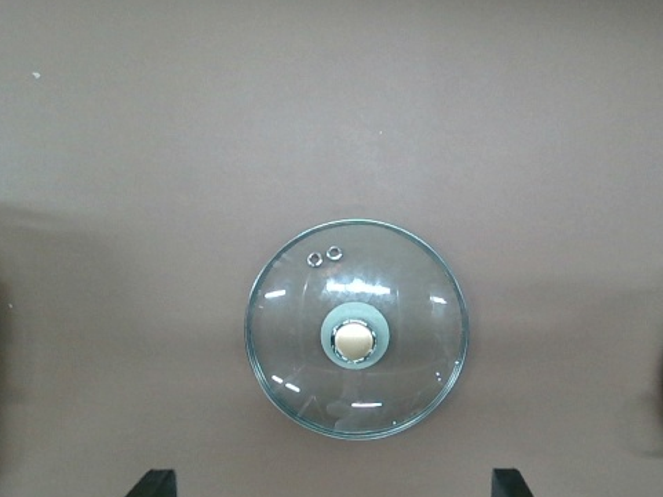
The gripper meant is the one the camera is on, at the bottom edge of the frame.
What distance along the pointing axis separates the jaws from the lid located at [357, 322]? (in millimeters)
375 millimeters in the pointing direction.
